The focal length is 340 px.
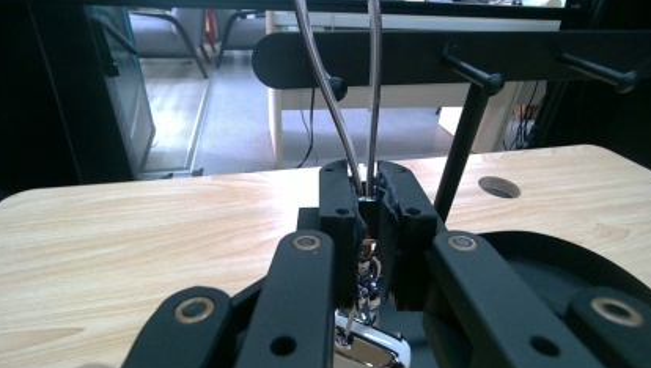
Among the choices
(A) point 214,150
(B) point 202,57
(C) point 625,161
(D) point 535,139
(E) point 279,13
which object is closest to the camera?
(C) point 625,161

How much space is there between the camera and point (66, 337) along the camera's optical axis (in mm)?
227

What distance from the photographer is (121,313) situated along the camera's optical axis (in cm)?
24.4

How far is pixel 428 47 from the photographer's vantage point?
159 mm

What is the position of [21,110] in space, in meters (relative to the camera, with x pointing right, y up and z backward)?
(-0.861, 0.207, -0.962)

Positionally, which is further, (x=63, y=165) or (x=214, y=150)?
(x=214, y=150)

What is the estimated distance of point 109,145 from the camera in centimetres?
120.3

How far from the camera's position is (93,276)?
27.2 cm

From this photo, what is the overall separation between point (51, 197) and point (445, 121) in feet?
7.548

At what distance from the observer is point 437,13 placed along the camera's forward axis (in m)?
1.045

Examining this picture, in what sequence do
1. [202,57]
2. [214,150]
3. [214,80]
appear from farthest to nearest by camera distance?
[202,57]
[214,80]
[214,150]

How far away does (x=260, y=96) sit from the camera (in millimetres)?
2589

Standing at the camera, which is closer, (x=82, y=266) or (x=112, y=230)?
(x=82, y=266)

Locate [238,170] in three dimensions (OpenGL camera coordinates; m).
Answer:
(-0.422, 0.065, -1.654)

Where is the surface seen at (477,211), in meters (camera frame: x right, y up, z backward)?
(0.166, -0.030, -0.371)

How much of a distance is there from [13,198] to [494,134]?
6.397 ft

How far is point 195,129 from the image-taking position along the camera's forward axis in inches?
79.73

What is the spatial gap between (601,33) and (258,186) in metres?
0.319

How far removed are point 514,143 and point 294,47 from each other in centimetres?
195.9

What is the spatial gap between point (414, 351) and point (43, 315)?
261mm

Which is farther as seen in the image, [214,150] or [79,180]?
[214,150]

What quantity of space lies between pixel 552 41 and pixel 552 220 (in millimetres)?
262

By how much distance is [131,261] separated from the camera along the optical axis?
0.939ft
